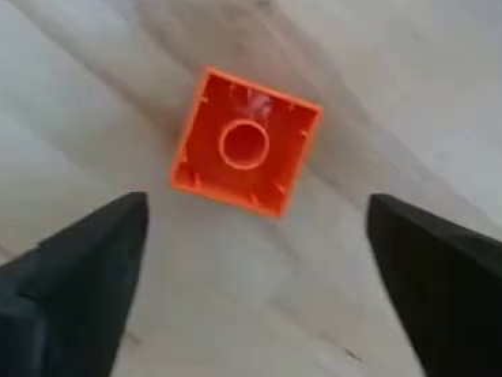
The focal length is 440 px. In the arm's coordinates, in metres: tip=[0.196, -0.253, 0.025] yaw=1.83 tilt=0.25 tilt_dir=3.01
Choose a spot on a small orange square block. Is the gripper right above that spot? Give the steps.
Small orange square block: at (244, 144)
Spot straight below the gripper: (251, 195)
Error right in the image: about -0.002 m
Error up in the image: about 0.014 m
Image right, in the arm's axes = (cos(yaw), sin(yaw)) = (cos(1.83), sin(1.83)) = (-0.256, 0.967)
Image up, in the arm's axes = (-sin(yaw), cos(yaw)) = (-0.967, -0.256)
Move = error right * image right + error up * image up = -0.002 * (-0.256, 0.967) + 0.014 * (-0.967, -0.256) = (-0.013, -0.006) m
New position = tip + move = (0.196, -0.253) + (-0.013, -0.006) = (0.183, -0.259) m
Length of the move = sqrt((-0.013)^2 + (-0.006)^2) = 0.014 m
Lined up (within 0.02 m)? 0.014 < 0.02, so yes
